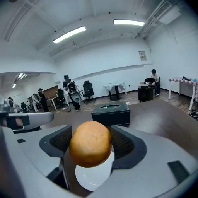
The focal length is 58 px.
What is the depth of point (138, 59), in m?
2.434
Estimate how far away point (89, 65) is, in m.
3.087
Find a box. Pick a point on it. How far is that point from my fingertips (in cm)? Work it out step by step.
Where the fingertips would meet: pixel (87, 124), depth: about 10.7 cm
Box: pixel (110, 113), depth: about 29.5 cm
Forward = object depth - fingertip depth = 29.5 - 10.7 = 18.8 cm
Right of the fingertips: about 11.0 cm
Down from the fingertips: about 3.5 cm
Distance = sqrt(forward^2 + right^2 + down^2) = sqrt(18.8^2 + 11.0^2 + 3.5^2) = 22.1 cm
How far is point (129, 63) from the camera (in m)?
2.626
